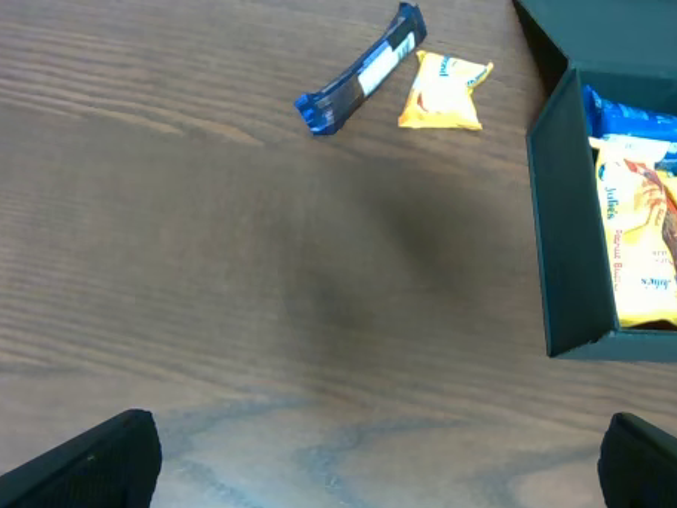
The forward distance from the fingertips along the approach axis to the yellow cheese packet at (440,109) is 12 in.
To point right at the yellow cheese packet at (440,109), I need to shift 2 in right and 1 in up.
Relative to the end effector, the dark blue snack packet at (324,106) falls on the left.
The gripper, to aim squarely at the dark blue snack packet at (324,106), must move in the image up.
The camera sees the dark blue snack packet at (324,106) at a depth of 14 in.
